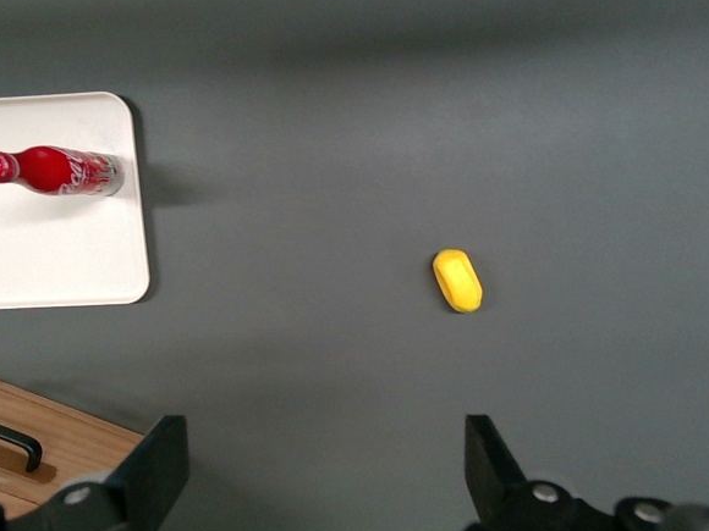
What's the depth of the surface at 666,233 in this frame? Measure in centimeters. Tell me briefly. The depth is 59.8 cm.
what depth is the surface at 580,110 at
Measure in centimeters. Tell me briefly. I'd estimate 57.7 cm.
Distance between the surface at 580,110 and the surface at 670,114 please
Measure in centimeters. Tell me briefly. That's roughly 11.2 cm.
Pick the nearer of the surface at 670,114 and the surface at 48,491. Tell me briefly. The surface at 48,491 is in front.
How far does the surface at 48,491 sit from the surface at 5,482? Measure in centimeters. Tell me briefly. approx 4.2 cm
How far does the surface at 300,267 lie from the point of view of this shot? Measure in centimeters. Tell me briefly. Around 60.9 cm.
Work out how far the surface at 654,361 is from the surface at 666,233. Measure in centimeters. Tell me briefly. The distance is about 17.0 cm.
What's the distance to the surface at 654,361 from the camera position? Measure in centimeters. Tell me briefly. The surface at 654,361 sits about 62.3 cm away.
